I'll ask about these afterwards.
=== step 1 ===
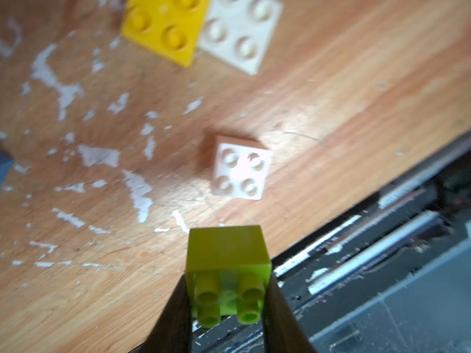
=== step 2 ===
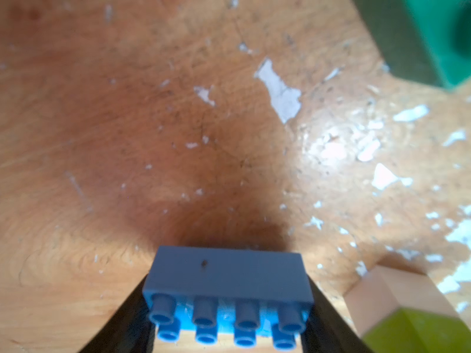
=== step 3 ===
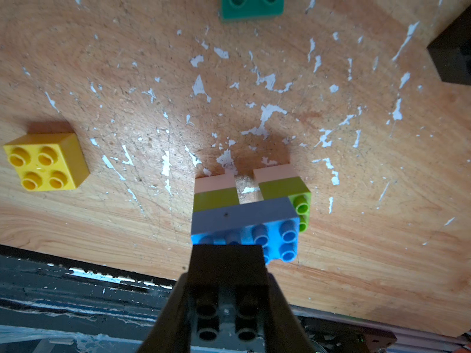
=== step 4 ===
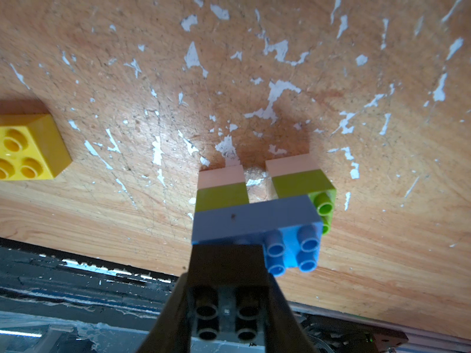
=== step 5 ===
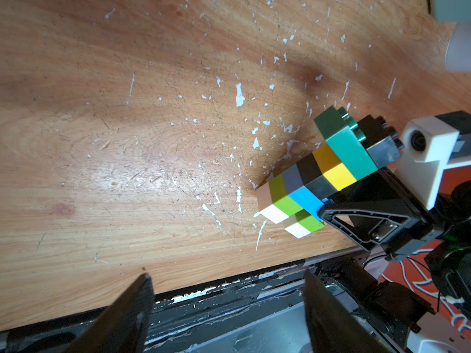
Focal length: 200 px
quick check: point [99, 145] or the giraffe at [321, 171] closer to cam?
Point [99, 145].
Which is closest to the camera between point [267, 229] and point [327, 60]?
Point [327, 60].
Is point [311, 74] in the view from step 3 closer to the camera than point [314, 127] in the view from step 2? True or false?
False.
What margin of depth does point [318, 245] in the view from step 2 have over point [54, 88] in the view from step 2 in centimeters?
3.8cm.
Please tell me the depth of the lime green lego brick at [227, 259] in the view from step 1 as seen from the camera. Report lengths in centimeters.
7.7cm.
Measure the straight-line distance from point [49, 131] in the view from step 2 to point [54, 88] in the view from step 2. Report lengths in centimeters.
1.7cm.
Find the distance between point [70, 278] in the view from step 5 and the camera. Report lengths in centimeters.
17.7cm.
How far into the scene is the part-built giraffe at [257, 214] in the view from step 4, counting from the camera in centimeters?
10.2cm.
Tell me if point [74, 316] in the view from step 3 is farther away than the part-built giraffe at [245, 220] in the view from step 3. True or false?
True.
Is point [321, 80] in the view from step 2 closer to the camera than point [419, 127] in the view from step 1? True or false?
True.
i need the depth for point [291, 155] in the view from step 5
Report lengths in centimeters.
25.2cm.
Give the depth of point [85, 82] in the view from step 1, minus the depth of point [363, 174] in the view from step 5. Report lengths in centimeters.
-9.4cm.
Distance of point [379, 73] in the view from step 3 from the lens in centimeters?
14.0cm.
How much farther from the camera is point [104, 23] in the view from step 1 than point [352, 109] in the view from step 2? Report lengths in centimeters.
2.8cm.
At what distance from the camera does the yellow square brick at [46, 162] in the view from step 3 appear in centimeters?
11.8cm.
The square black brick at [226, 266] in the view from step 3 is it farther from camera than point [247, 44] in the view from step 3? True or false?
False.
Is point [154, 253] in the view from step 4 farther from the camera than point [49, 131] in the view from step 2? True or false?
True.
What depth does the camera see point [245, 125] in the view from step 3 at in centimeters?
14.5cm.
